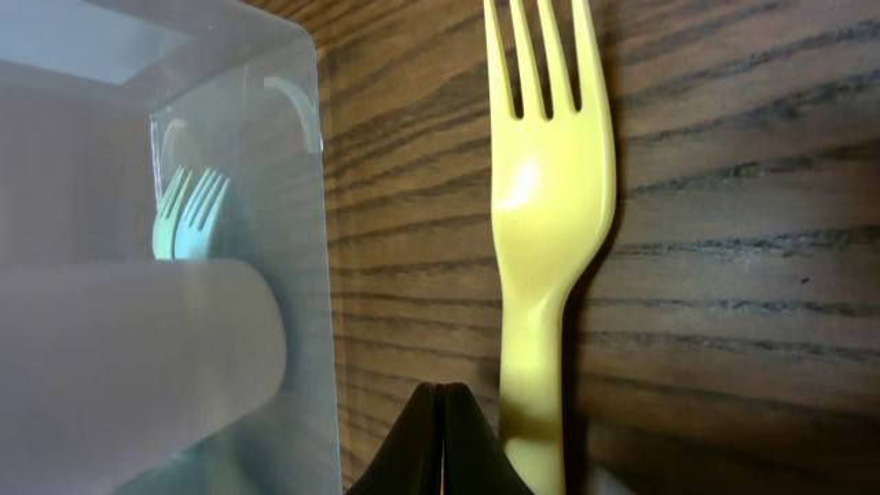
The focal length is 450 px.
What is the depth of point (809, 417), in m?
0.065
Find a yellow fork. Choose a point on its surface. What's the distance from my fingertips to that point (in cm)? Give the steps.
Where the fingertips would meet: pixel (435, 409), depth ~ 9.5 cm
Yellow fork: pixel (552, 151), depth ~ 8.5 cm
Forward = object depth - fingertip depth = 8.5 - 9.5 = -1.0 cm
Right of the fingertips ~ 2.2 cm
Down from the fingertips ~ -5.3 cm
Straight-line distance = sqrt(forward**2 + right**2 + down**2) = sqrt((-1.0)**2 + 2.2**2 + (-5.3)**2) = 5.8 cm
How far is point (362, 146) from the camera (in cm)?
12.9
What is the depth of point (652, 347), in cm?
7.9
